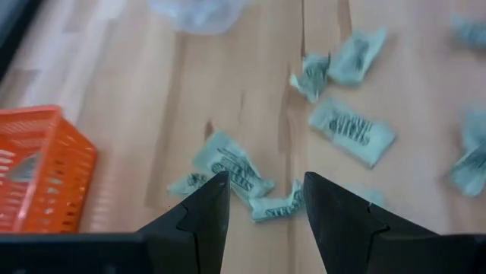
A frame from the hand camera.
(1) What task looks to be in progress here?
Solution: It looks like you are picking up the small pale pieces scattered over the wooden surface, perhaps to put them in a container.
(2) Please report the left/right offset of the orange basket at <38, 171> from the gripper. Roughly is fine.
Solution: left 15 cm
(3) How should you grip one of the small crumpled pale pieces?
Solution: Pinch it gently between your fingertips.
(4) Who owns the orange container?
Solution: I can't tell from the photo who owns it.
